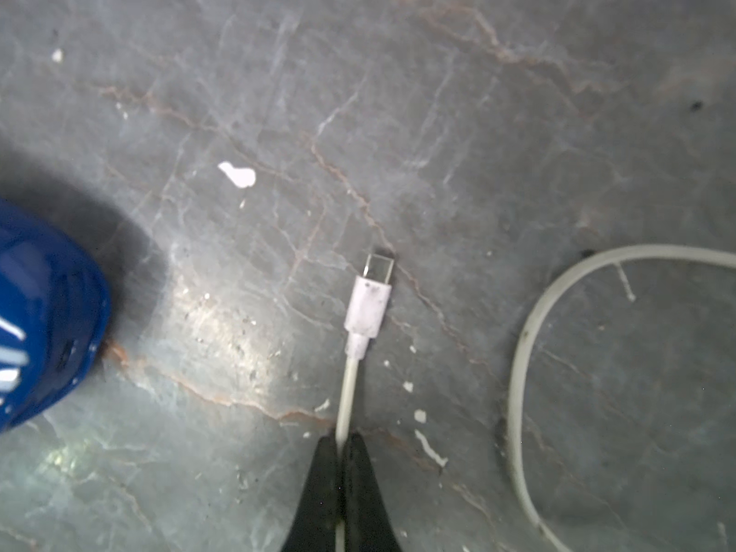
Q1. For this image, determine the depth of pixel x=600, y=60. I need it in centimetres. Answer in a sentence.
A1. From the viewpoint of this photo, pixel x=600, y=60 is 9.3 cm away.

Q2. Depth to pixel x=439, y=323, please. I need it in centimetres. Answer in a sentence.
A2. Pixel x=439, y=323 is at a depth of 9.6 cm.

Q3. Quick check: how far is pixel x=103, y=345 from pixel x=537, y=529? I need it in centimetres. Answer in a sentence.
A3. Pixel x=537, y=529 lies at a distance from pixel x=103, y=345 of about 14.8 cm.

